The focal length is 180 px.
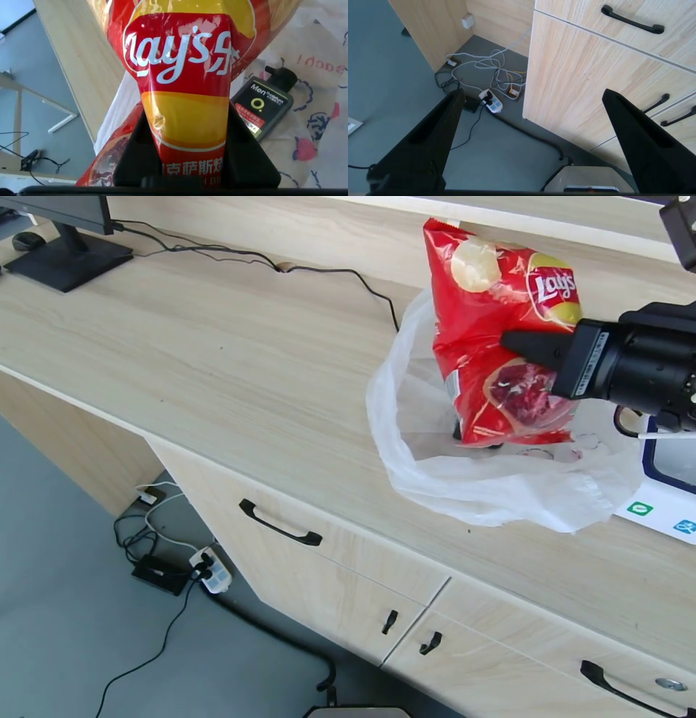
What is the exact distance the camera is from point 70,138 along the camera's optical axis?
4.741ft

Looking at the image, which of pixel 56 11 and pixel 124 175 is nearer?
pixel 124 175

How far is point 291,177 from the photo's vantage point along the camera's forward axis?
8.18 inches

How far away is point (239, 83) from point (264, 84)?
3.8 cm

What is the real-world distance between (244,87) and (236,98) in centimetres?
2.2

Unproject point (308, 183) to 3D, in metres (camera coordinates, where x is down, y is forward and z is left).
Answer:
(0.092, 0.186, -0.146)

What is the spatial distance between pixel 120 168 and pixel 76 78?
421mm

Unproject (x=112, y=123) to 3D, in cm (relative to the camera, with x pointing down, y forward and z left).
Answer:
(3.1, 21.7, 7.2)

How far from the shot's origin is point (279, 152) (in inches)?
8.98

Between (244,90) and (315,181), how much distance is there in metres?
0.127

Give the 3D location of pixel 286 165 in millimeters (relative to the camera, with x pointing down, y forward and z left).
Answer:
(85, 218, -144)

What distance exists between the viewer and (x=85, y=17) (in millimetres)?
560

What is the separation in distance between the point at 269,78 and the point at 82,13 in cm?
59.4

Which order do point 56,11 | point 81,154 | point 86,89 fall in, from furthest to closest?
point 81,154, point 56,11, point 86,89

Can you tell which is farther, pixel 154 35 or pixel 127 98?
pixel 127 98

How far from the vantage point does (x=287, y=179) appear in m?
0.208

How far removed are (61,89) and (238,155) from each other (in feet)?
6.517

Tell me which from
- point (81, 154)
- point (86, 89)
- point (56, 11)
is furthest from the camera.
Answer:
point (81, 154)

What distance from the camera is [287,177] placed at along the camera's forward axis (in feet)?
0.686

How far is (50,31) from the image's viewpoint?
22.65 inches

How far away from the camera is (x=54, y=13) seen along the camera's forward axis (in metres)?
0.635

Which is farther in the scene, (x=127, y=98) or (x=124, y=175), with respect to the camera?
(x=127, y=98)

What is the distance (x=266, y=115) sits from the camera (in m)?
0.224
